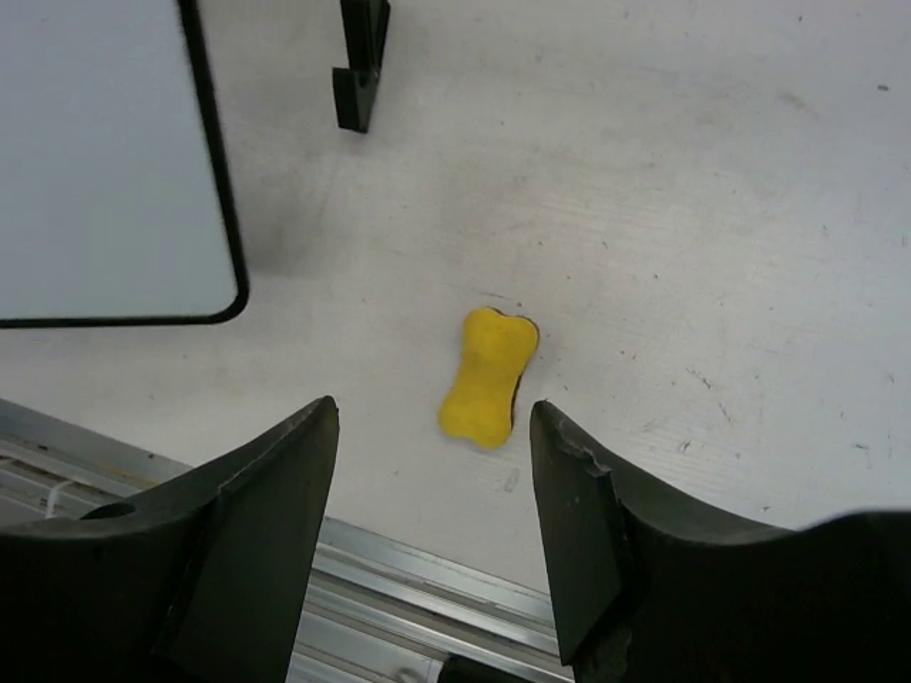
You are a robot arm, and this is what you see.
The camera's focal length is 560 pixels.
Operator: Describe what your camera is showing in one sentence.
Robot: Two dark gripper jaws are open above a scuffed whitish surface with a yellow bone-shaped object on it, a black-edged white panel at the upper left, and metal rails along the bottom.
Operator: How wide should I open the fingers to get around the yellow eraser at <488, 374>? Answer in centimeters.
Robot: 3.4 cm
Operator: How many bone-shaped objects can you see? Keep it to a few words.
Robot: Just one
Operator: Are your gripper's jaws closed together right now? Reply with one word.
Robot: No
